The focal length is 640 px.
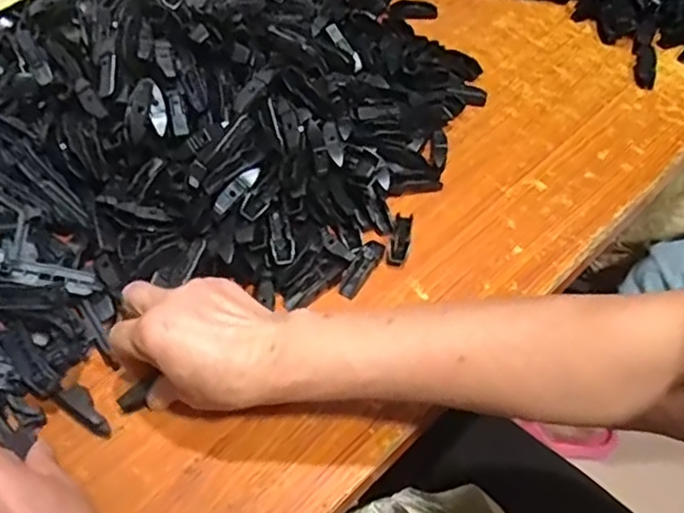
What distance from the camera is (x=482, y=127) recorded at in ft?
2.002

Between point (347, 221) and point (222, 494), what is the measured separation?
228mm

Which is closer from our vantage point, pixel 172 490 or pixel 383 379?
pixel 383 379

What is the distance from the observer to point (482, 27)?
70.2 cm

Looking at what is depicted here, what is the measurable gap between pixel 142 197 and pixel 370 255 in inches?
7.34

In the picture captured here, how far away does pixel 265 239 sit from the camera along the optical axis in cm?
48.2

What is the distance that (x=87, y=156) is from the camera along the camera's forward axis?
1.673 ft

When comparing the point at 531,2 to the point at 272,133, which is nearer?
the point at 272,133

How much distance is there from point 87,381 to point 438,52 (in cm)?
46.0

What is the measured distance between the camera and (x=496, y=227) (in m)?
0.535

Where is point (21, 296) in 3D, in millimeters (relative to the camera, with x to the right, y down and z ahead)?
(-230, 28, 462)

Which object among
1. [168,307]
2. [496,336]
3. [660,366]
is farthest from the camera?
[168,307]

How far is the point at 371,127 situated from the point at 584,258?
0.212 metres

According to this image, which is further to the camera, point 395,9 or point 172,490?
point 395,9

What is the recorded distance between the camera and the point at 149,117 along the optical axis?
1.711 feet

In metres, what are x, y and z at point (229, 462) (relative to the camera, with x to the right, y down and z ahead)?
(-0.074, 0.135, 0.424)

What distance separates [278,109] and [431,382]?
11.14 inches

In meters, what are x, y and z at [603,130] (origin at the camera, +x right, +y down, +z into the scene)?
(0.245, -0.118, 0.604)

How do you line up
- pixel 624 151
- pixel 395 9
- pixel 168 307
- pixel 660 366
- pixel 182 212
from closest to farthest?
1. pixel 660 366
2. pixel 168 307
3. pixel 182 212
4. pixel 624 151
5. pixel 395 9

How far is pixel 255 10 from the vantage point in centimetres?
58.1

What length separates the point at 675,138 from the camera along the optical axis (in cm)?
58.9

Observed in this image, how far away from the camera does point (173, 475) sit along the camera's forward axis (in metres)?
0.417

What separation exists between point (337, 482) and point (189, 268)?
0.634ft
